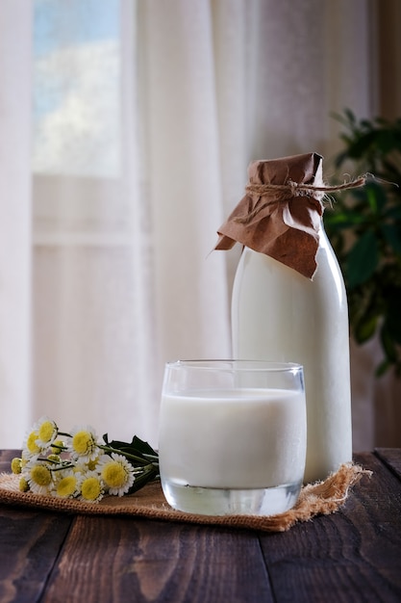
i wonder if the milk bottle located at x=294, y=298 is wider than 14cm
no
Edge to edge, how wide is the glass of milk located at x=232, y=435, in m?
0.088
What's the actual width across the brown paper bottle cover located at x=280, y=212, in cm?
7.1
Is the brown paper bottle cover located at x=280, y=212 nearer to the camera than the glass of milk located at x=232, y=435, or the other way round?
glass of milk
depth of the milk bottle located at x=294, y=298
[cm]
79.1
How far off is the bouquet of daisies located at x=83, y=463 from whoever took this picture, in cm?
74.0
